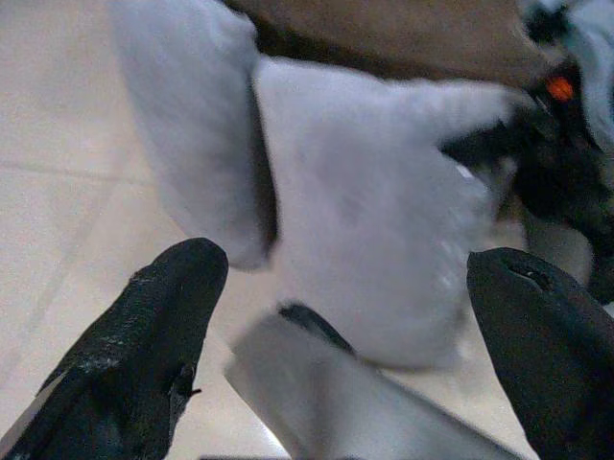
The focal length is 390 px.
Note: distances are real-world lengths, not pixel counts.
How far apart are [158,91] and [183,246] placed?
0.388 meters

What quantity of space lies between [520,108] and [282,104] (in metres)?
0.195

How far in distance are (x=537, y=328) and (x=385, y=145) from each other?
0.256 meters

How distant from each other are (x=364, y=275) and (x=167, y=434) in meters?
0.339

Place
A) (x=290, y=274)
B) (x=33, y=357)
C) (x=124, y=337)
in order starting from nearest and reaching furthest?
(x=124, y=337), (x=290, y=274), (x=33, y=357)

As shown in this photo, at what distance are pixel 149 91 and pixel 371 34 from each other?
0.806 feet

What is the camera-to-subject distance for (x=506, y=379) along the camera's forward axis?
0.085 metres

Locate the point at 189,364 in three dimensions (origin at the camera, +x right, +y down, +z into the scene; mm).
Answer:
(-25, 27, 79)

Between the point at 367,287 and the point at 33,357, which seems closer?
the point at 367,287

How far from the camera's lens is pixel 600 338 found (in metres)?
0.063

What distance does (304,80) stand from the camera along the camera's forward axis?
0.338 m

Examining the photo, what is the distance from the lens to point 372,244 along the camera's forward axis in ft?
1.212

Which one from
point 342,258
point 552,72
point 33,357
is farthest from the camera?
point 33,357

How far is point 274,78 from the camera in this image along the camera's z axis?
355mm

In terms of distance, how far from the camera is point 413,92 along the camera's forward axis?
296mm

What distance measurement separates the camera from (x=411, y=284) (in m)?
0.392

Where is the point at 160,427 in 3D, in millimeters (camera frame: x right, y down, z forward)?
(-27, 35, 68)

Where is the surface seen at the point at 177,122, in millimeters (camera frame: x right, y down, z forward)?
(-154, -122, 436)

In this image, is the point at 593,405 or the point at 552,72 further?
the point at 552,72

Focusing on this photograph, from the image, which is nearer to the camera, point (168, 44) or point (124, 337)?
point (124, 337)

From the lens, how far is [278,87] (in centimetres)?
35.5

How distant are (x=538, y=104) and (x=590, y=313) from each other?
0.802 feet

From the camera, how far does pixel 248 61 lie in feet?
1.248
